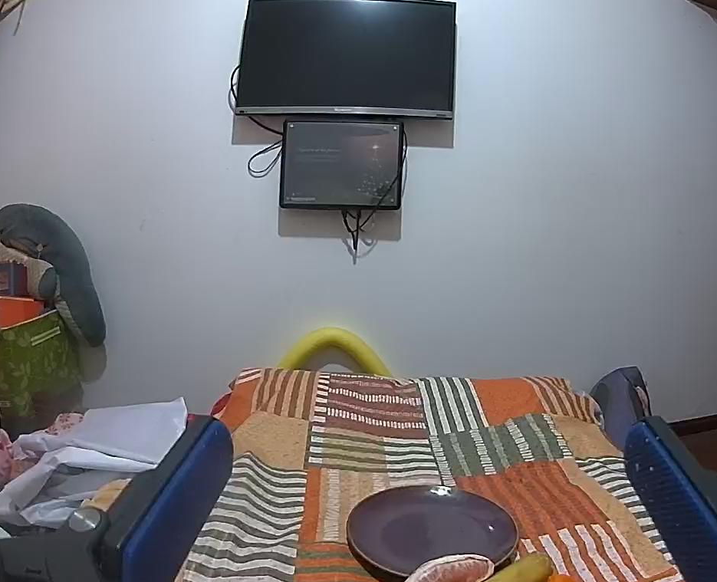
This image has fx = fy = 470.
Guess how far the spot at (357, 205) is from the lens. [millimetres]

1488

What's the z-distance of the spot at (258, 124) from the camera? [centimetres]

152.6

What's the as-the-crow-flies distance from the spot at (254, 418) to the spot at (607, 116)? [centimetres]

159.7

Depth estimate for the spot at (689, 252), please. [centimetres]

158.7

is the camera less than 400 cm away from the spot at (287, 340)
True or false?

True

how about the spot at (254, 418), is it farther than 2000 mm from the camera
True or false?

False

